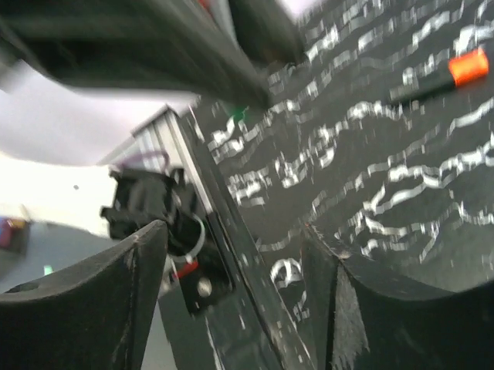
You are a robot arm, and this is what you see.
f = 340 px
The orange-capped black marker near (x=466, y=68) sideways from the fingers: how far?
Should be 251 millimeters right.
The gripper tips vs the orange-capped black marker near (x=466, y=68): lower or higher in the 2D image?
In the 2D image, the gripper tips appear lower than the orange-capped black marker near (x=466, y=68).
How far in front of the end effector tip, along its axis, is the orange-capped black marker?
Around 251 millimeters forward.
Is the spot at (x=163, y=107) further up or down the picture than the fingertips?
The spot at (x=163, y=107) is further up in the picture.
